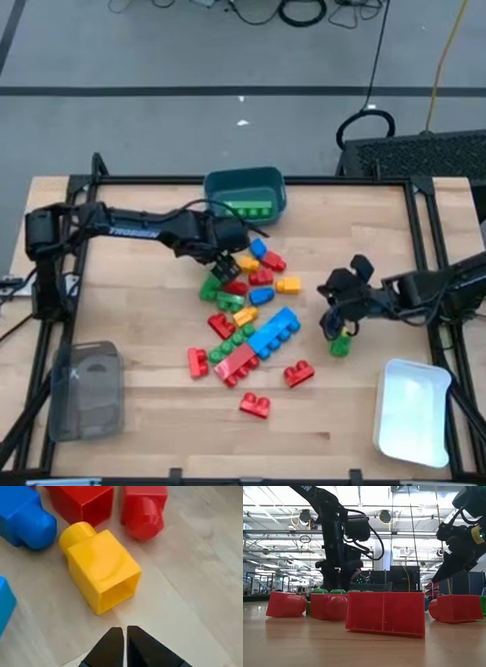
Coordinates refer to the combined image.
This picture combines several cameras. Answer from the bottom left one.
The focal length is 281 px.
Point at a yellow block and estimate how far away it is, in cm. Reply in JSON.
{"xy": [99, 569], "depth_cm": 16.6}
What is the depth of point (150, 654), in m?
0.079
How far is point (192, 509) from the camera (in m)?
0.234
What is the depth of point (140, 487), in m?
0.200
